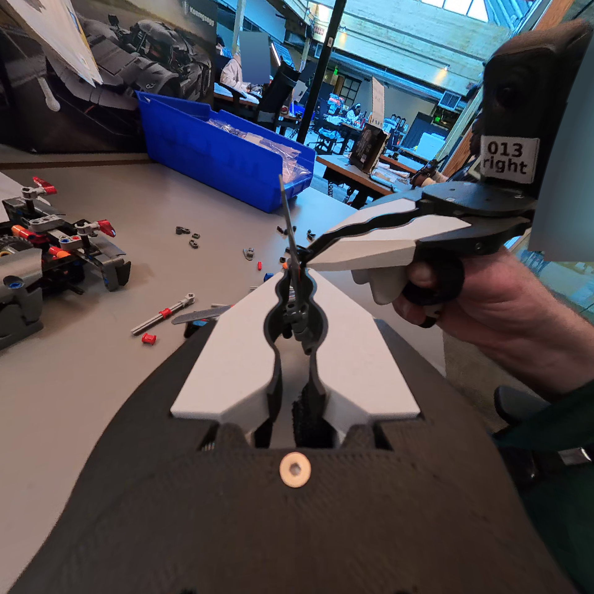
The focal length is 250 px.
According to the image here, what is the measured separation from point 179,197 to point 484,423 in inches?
65.73

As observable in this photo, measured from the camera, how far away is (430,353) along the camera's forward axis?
0.31 m

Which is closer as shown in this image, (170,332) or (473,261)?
(473,261)

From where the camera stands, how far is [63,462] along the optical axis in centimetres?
13.1

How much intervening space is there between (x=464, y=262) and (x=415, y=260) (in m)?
0.05

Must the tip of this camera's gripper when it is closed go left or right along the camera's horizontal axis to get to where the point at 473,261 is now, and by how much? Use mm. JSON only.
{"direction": "right", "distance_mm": 121}

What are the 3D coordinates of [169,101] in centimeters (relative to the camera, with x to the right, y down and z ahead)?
(-24.6, -37.8, 48.1)

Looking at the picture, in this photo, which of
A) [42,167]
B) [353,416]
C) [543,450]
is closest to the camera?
[353,416]

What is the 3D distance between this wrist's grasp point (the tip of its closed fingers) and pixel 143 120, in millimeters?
498

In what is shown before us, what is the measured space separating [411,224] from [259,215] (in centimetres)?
34.1

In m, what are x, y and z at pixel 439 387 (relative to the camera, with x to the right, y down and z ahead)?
(0.040, 0.025, 0.069)

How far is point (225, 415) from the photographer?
2.48 inches

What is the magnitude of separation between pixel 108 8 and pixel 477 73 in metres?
7.28

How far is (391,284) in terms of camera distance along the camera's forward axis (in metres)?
0.18

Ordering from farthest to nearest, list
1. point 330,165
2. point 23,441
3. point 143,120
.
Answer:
point 330,165 > point 143,120 > point 23,441

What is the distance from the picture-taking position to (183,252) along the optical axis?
0.979ft

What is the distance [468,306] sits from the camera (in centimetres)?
19.6

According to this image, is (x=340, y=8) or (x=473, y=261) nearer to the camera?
(x=473, y=261)

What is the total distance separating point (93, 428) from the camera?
5.73 inches

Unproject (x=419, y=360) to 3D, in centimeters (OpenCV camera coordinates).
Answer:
(3.8, 2.0, 7.8)

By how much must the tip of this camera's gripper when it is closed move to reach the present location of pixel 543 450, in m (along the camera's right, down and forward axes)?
(0.203, 0.142, 0.054)

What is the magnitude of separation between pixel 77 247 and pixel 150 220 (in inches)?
4.95

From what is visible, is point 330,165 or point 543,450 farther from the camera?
point 330,165

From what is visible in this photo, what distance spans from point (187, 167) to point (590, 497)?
623mm

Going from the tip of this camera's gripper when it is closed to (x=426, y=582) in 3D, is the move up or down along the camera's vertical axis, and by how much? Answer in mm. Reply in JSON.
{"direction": "down", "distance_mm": 58}

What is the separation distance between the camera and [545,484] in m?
0.18

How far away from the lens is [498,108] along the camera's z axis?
0.16 metres
